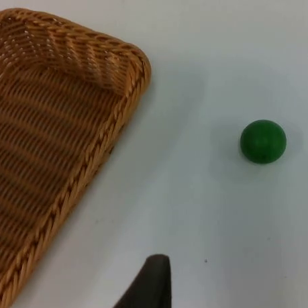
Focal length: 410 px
<question>Do you know how wide the green ball located at (263, 141) is? Measure in cm.</question>
<answer>Somewhere near 4.5 cm.</answer>
